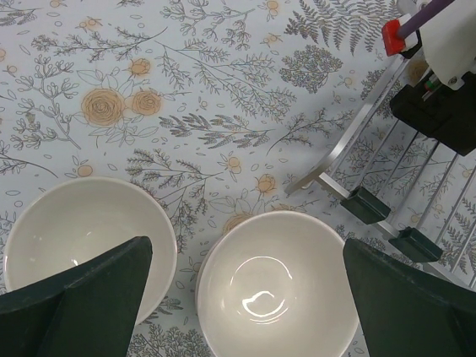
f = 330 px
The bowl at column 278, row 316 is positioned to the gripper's right.
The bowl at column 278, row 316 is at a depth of 28 centimeters.
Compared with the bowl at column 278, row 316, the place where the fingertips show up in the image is higher.
